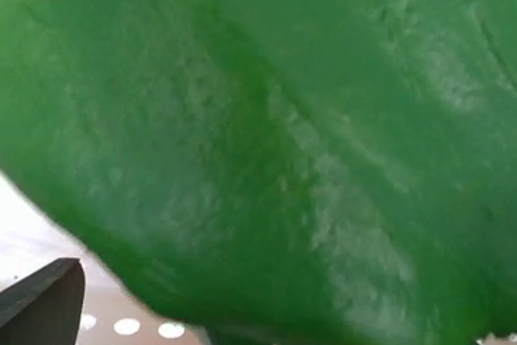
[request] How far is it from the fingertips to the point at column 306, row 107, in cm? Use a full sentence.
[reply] The point at column 306, row 107 lies roughly 10.3 centimetres from the fingertips.
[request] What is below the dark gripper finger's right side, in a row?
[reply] White oval spots
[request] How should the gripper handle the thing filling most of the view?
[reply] Gently, with a wide grip
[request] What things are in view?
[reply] A large glossy green object, a dark gripper finger, and a pale surface with white spots.
